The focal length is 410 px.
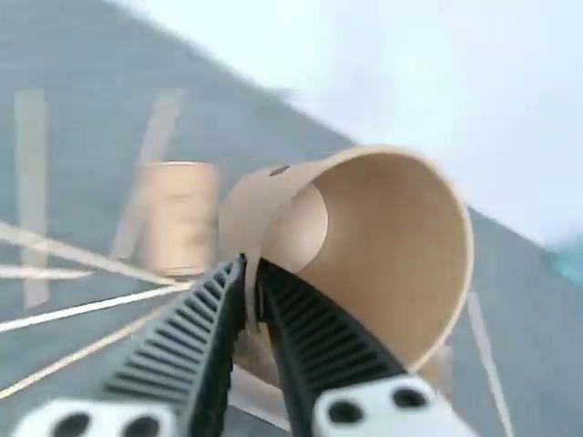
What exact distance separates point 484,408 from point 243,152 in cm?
37.9

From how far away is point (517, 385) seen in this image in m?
0.474

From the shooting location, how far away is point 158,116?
17.04 inches

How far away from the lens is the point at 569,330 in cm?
54.8

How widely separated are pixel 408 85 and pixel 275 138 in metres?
0.162

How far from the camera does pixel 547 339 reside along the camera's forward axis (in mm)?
524

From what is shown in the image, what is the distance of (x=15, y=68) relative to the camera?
38.6cm

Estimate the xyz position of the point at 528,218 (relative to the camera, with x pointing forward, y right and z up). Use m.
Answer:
(0.573, 0.330, 0.004)

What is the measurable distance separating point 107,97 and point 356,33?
0.263 metres

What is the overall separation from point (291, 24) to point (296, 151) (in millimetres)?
138

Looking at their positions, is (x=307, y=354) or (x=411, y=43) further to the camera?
(x=411, y=43)

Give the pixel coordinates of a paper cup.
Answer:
(383, 246)

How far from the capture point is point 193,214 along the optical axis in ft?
1.306

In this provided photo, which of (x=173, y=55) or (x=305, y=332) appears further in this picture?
(x=173, y=55)

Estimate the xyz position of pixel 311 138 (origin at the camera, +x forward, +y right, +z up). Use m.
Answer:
(0.514, 0.026, 0.102)

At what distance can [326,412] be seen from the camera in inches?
2.92

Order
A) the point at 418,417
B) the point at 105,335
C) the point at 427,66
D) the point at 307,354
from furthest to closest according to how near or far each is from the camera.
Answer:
the point at 427,66 > the point at 105,335 > the point at 307,354 > the point at 418,417

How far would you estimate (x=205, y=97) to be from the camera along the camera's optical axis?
468 millimetres
